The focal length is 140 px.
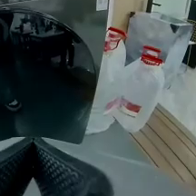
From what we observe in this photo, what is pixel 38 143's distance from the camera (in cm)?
9.6

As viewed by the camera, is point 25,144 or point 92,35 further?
point 92,35

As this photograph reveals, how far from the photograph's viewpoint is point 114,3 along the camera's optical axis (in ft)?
3.91

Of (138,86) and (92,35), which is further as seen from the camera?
(138,86)

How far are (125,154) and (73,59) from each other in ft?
2.12

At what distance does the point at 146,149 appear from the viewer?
94.9cm

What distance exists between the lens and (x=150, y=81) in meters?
0.79

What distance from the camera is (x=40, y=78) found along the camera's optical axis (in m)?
0.31

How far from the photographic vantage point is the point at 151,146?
0.97 meters

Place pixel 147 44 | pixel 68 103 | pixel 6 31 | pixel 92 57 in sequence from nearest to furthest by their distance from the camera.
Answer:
pixel 6 31, pixel 92 57, pixel 68 103, pixel 147 44

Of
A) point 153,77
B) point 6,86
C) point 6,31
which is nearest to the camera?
point 6,31

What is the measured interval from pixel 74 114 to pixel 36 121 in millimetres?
147

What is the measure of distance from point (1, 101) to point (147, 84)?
0.72m

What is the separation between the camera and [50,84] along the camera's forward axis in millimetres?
348

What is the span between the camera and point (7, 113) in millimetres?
320

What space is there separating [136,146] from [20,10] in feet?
2.86

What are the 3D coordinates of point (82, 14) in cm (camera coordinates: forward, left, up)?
(27.6, 2.3, 18.5)

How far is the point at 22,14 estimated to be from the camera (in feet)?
0.62

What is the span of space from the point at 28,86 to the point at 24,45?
113 mm

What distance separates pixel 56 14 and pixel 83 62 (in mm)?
163

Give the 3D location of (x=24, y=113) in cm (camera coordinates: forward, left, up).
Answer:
(35.9, 20.3, -5.3)

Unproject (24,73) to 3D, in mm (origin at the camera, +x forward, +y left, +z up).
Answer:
(276, 161, 54)

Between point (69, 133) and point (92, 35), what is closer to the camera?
point (92, 35)
